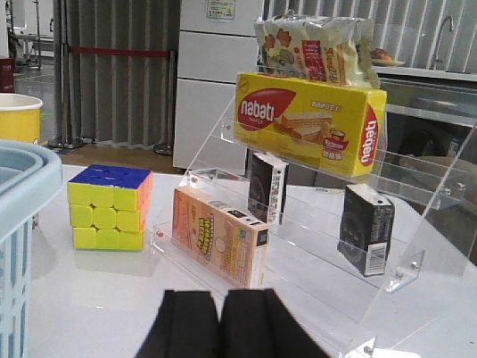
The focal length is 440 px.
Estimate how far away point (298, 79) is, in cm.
52.3
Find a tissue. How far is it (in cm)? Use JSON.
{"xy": [365, 228], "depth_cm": 40.1}
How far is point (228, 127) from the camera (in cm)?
60.8
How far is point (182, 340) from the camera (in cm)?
9.2
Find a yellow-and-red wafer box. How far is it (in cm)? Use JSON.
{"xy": [308, 120], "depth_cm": 50.3}
